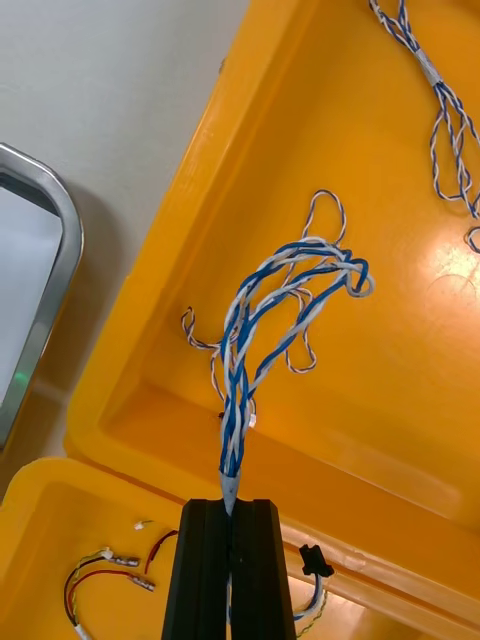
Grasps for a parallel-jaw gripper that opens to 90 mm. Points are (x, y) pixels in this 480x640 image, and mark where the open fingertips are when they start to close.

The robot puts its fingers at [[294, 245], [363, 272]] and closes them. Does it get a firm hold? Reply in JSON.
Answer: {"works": true}

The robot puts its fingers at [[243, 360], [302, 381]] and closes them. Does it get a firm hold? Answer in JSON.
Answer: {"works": false, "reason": "off_balance"}

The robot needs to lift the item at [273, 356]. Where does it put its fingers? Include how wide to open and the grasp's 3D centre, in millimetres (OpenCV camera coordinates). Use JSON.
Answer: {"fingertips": [[270, 381], [334, 238]], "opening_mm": 90, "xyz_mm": [40, -4, 226]}

